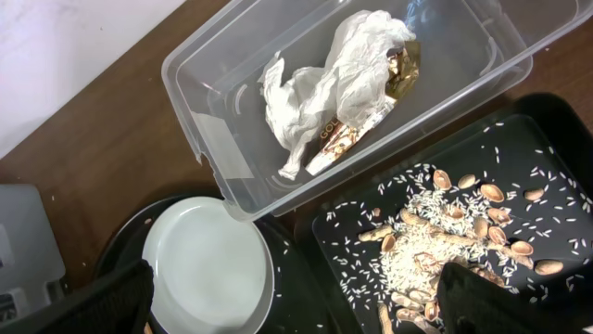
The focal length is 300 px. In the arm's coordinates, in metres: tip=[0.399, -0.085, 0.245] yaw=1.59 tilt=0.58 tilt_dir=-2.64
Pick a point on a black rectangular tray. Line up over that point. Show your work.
Black rectangular tray: at (540, 125)
Where the gripper would land: (360, 216)
Gap right in the image ~ 0.171 m
Gap up in the image ~ 0.091 m
Image right, in the arm's axes = (cos(yaw), sin(yaw)) = (cos(1.59), sin(1.59)) = (-0.019, 1.000)
Image up, in the arm's axes = (-sin(yaw), cos(yaw)) = (-1.000, -0.019)
Move = gap right * image right + gap up * image up = 0.171 * (-0.019, 1.000) + 0.091 * (-1.000, -0.019) = (-0.094, 0.169) m
New position = tip + move = (0.399, -0.085) + (-0.094, 0.169) = (0.305, 0.084) m
Length of the move = sqrt((-0.094)**2 + 0.169**2) = 0.193 m
Lined up before moving (within 0.02 m)? 0.193 >= 0.02, so no
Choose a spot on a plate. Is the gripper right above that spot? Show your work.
Plate: at (207, 253)
Where the gripper would land: (360, 216)
Gap right in the image ~ -0.192 m
Gap up in the image ~ -0.053 m
Image right, in the arm's axes = (cos(yaw), sin(yaw)) = (cos(1.59), sin(1.59)) = (-0.019, 1.000)
Image up, in the arm's axes = (-sin(yaw), cos(yaw)) = (-1.000, -0.019)
Move = gap right * image right + gap up * image up = -0.192 * (-0.019, 1.000) + (-0.053) * (-1.000, -0.019) = (0.057, -0.191) m
New position = tip + move = (0.399, -0.085) + (0.057, -0.191) = (0.456, -0.276) m
Length of the move = sqrt(0.057**2 + (-0.191)**2) = 0.199 m
Lined up (within 0.02 m)? 0.199 >= 0.02, so no
